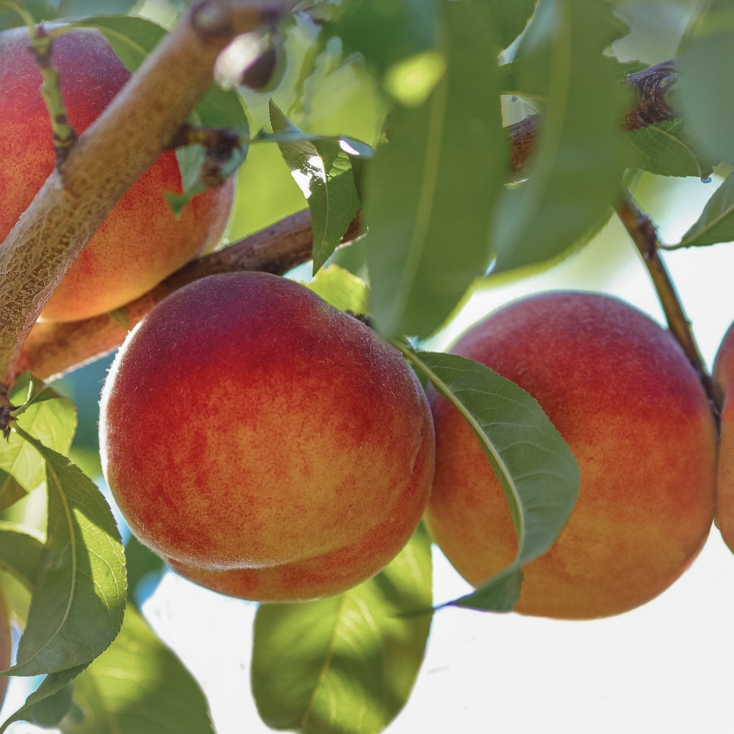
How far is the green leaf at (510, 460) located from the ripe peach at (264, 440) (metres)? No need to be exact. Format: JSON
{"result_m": 0.05}

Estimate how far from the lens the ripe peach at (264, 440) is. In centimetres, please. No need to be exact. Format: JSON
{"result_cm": 26}

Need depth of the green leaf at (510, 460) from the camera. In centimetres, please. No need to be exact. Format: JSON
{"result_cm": 27}

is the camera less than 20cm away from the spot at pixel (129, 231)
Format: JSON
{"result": false}

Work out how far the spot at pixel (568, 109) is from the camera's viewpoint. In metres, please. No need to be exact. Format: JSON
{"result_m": 0.20}

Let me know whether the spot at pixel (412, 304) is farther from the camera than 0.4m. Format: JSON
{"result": false}

